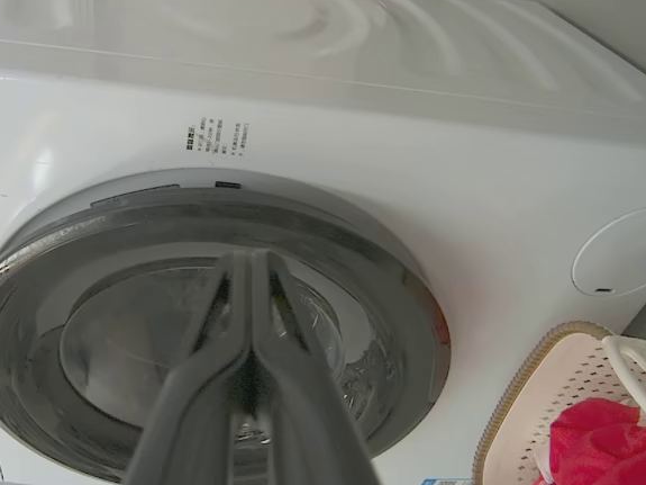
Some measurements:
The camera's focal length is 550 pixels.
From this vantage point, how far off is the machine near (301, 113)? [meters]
Approx. 0.397 meters.
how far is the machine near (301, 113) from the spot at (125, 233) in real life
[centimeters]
Approx. 15.8 centimeters.
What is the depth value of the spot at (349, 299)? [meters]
Approx. 0.478 meters.
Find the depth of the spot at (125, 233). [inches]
Approx. 15.5 inches.
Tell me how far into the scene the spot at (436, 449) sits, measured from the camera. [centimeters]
Approx. 67.4 centimeters.
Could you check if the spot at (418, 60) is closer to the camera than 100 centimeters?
Yes.
